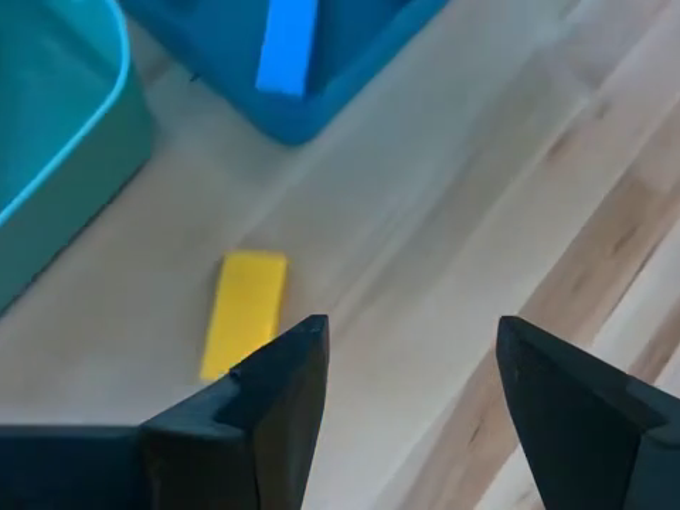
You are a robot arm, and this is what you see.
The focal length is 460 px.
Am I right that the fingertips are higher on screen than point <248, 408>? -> yes
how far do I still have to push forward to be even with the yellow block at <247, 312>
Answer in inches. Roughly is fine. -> 4
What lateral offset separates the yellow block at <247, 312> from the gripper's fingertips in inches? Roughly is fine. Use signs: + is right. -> -3
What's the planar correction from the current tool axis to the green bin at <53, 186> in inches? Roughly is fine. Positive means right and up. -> (-5, +1)
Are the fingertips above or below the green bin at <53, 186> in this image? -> below
